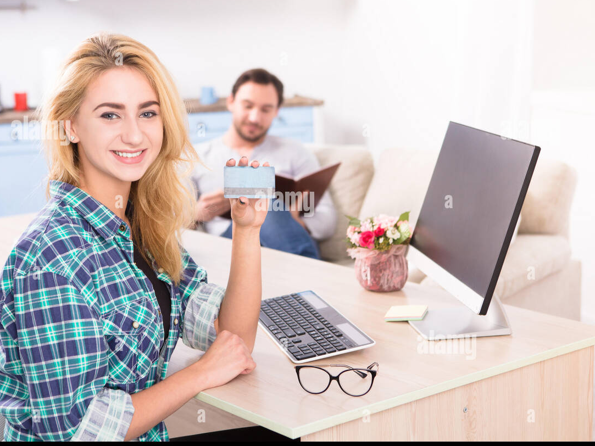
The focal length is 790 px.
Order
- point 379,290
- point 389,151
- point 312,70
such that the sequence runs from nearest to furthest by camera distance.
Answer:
point 379,290 < point 389,151 < point 312,70

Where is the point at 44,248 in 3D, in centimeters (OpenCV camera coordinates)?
(-40, 4, 125)

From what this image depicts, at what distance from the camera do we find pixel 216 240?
98.3 inches

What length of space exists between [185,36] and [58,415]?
4.31m

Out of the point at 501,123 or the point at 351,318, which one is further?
the point at 501,123

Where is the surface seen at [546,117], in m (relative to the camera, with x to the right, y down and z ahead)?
(1.21, -0.52, 3.87)

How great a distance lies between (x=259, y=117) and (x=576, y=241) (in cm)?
165

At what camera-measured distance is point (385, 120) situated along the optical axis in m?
5.26

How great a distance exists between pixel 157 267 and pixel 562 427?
869mm

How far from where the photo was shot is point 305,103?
5.05 m

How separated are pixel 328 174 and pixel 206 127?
211 cm

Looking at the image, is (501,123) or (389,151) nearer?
(389,151)

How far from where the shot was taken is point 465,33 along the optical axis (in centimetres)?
392

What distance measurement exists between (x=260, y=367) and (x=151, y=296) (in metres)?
0.25

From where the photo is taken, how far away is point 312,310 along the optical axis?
5.76 feet

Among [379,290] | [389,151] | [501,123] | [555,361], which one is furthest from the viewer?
[501,123]

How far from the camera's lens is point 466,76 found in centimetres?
396

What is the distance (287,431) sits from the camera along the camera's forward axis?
1214mm

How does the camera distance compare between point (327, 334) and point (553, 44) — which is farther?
point (553, 44)

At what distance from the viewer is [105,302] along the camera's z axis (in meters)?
1.31

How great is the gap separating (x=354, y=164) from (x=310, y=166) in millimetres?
180

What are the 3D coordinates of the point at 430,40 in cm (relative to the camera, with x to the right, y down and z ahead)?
(80, -110, 476)

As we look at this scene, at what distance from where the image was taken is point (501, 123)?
12.8 feet
